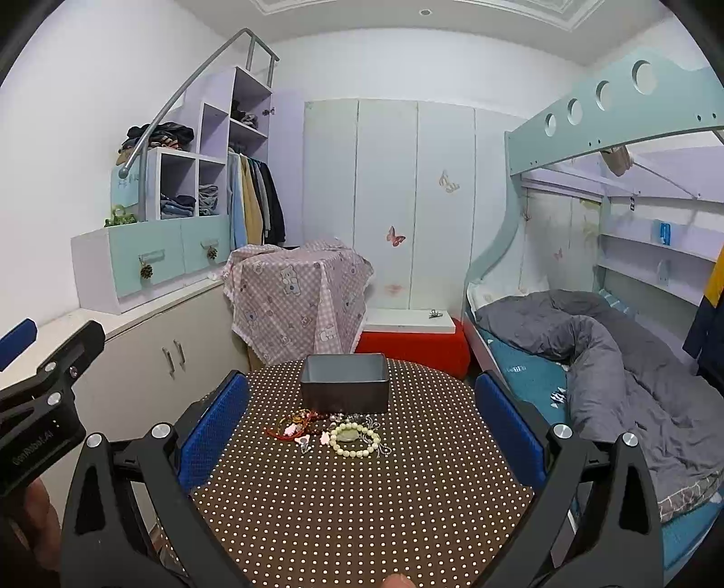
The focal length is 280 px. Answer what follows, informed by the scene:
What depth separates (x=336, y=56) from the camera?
58.05 inches

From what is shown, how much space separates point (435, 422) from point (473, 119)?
1.884 meters

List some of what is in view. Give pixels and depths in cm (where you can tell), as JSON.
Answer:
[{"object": "open dark box", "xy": [345, 382], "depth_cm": 42.3}, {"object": "round dotted table", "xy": [362, 511], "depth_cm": 25.5}, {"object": "pale bead bracelet", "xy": [355, 439]}]

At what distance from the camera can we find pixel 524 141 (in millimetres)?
1241

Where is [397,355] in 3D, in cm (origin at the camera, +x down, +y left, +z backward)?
(36.1, -22.0, -163.4)

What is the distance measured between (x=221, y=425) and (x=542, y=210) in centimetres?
211.4

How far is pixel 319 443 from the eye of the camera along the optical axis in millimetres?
371

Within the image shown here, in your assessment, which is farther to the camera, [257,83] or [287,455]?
[257,83]

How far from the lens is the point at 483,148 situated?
5.100 ft

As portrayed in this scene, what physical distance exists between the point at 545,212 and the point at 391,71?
146.9cm

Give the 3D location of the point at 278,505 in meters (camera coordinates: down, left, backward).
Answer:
(0.253, 0.098, -0.255)

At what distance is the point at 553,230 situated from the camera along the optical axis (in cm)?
162.1

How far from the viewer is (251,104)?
152.5 centimetres

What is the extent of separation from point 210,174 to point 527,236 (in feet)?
6.587

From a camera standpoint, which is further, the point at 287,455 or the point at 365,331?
the point at 365,331

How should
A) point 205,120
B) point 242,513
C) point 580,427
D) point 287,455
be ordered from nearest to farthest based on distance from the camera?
point 242,513 → point 287,455 → point 580,427 → point 205,120

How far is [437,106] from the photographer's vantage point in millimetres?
1516

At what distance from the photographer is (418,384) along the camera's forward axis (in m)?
0.521
